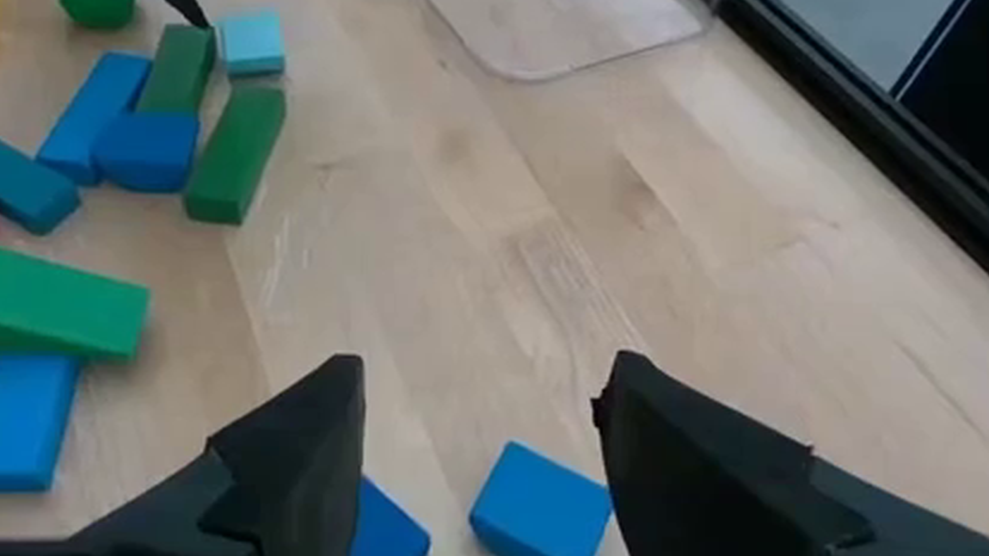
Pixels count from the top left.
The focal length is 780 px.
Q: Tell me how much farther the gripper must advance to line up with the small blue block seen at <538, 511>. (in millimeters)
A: I'd say 98 millimeters.
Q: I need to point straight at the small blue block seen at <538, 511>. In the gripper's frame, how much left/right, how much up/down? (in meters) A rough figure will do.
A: Move the gripper 0.03 meters to the right and 0.10 meters down.
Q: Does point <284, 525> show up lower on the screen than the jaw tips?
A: Yes.
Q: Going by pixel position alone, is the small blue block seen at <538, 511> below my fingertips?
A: Yes.
